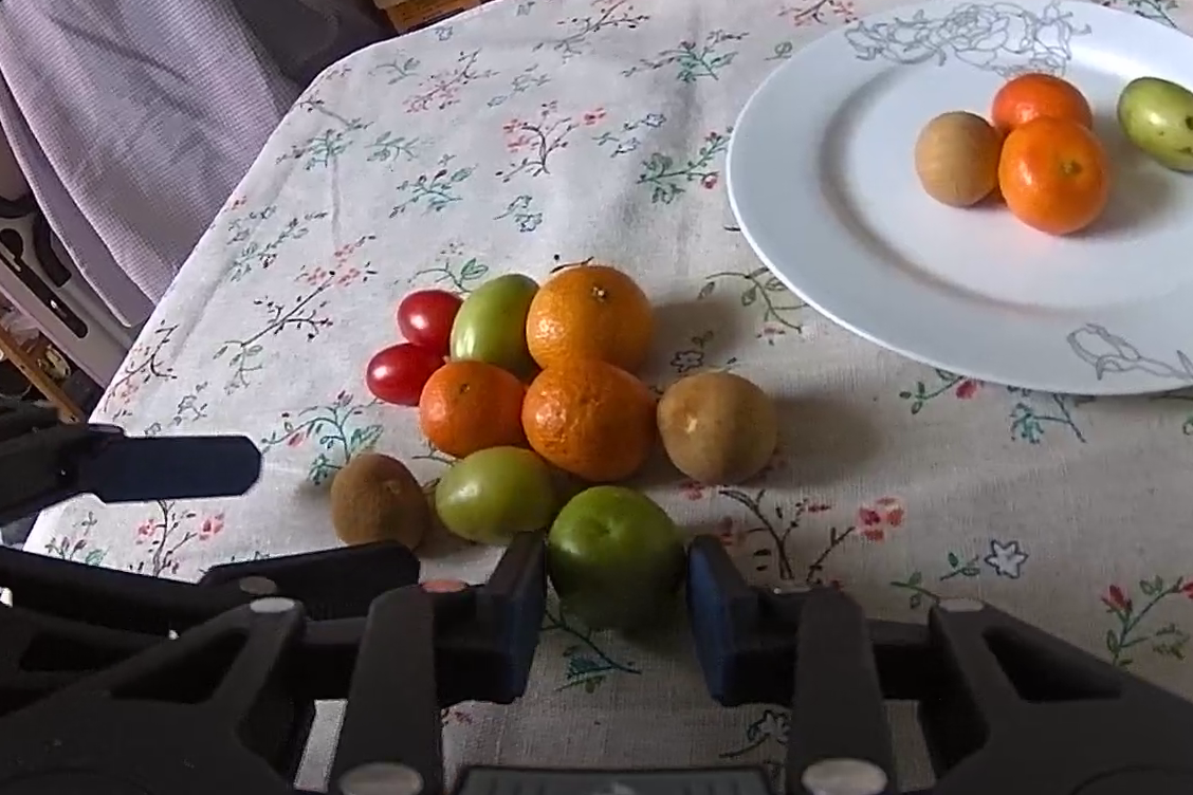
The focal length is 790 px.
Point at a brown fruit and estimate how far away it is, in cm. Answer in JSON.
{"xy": [713, 417], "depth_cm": 17.3}
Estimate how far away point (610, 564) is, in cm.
13.7
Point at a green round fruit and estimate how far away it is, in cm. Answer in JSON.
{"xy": [495, 494], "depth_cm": 18.6}
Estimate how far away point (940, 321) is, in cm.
18.4
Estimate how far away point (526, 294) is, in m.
0.23
